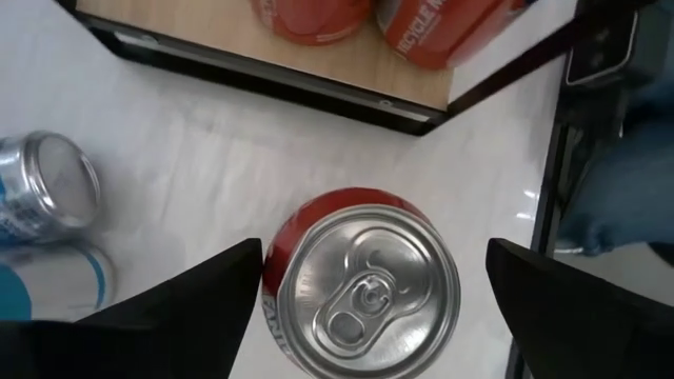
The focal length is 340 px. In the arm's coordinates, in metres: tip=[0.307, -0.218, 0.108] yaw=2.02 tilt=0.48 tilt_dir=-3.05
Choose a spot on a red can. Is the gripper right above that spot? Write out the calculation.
Red can: at (363, 284)
Where the gripper would land: (371, 252)
Offset right in the picture: about -0.005 m
Offset up in the picture: about -0.009 m
Picture right, in the arm's axes = (cos(yaw), sin(yaw)) = (cos(2.02), sin(2.02)) = (-0.434, 0.901)
Picture up, in the arm's axes = (-sin(yaw), cos(yaw)) = (-0.901, -0.434)
Move = offset right * picture right + offset up * picture up = -0.005 * (-0.434, 0.901) + (-0.009) * (-0.901, -0.434) = (0.010, -0.001) m
New position = tip + move = (0.307, -0.218) + (0.010, -0.001) = (0.317, -0.219) m
Distance to move = sqrt(0.010^2 + (-0.001)^2) = 0.010 m
Lined up (within 0.02 m)? 0.010 < 0.02, so yes
